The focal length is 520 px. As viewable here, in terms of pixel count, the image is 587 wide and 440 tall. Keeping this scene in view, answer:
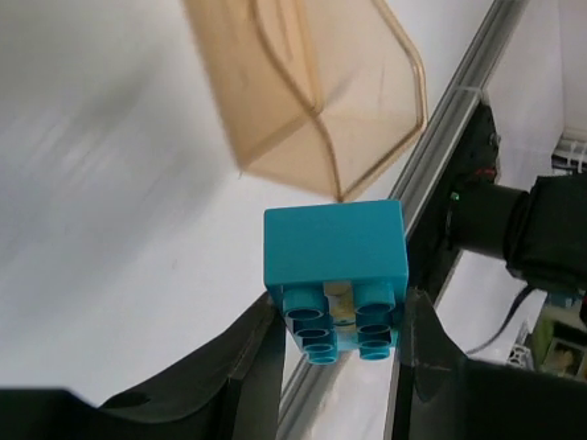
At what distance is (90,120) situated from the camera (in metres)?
0.200

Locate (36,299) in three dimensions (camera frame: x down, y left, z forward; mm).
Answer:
(30, 95, 198)

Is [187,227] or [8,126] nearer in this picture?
[8,126]

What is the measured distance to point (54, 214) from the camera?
19.7 cm

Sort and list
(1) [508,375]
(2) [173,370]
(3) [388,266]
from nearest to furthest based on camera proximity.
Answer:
1. (1) [508,375]
2. (2) [173,370]
3. (3) [388,266]

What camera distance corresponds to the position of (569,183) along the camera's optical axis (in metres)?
0.377

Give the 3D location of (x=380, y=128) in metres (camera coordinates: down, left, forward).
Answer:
(-0.047, -0.045, 0.268)

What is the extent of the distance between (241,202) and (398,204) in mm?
158

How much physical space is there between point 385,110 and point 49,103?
15.7cm

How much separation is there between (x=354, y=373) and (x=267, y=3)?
0.270 meters

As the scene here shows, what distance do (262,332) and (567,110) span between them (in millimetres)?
704

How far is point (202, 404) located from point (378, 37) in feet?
0.735

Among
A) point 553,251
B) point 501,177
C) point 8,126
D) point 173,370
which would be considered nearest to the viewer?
point 173,370

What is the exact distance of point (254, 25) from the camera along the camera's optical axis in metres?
0.248

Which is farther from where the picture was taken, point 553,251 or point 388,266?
point 553,251

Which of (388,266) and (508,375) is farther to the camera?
(388,266)

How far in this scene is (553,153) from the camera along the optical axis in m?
0.704

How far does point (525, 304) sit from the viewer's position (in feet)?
2.616

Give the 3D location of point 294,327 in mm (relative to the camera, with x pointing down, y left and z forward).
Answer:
(28, 0, 135)

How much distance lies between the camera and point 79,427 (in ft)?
0.139

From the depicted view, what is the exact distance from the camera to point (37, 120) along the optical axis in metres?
0.185

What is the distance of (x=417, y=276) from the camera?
0.434 metres

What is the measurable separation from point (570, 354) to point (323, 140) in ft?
16.432
